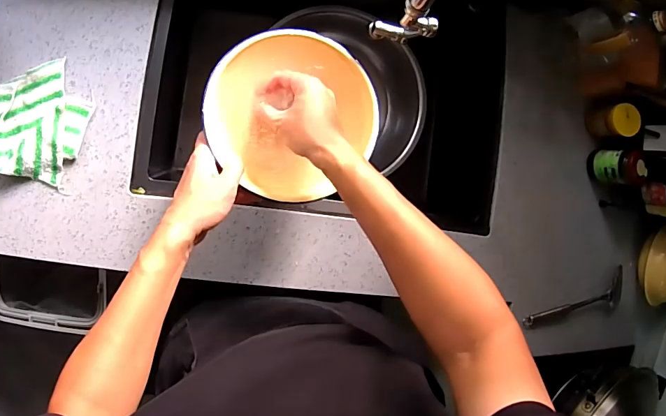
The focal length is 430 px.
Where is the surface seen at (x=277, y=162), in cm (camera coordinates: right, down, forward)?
(-6.9, -5.7, 53.4)

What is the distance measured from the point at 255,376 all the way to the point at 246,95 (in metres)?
0.34

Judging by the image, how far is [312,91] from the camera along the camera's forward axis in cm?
46.7

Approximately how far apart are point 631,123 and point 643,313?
0.54 m

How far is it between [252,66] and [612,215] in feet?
2.69

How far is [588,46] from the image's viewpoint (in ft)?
2.23

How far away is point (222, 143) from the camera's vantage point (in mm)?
487

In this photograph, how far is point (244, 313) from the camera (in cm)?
55.2

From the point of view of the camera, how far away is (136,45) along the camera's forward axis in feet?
1.86

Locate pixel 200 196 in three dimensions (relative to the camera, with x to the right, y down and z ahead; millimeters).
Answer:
(-141, -13, 446)

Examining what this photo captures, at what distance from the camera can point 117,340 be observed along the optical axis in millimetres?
370

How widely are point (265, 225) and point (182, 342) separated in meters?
0.22

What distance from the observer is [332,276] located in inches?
26.55

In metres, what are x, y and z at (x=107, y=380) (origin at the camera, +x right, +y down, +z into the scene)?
(-0.215, 0.167, 0.352)

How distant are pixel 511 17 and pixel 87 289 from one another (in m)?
1.00

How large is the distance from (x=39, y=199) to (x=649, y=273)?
124.2 cm

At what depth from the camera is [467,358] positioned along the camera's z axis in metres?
0.35

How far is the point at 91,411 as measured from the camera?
1.089 ft
